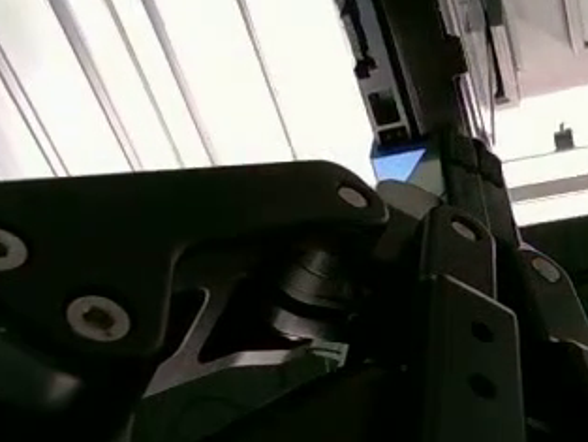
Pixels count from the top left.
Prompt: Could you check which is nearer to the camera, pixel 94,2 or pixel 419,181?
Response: pixel 419,181

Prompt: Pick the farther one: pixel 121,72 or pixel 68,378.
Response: pixel 121,72

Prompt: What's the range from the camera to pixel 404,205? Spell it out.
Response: thirteen centimetres

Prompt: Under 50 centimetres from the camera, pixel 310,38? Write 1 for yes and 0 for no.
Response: 1

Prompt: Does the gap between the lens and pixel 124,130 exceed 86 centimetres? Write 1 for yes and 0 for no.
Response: 0

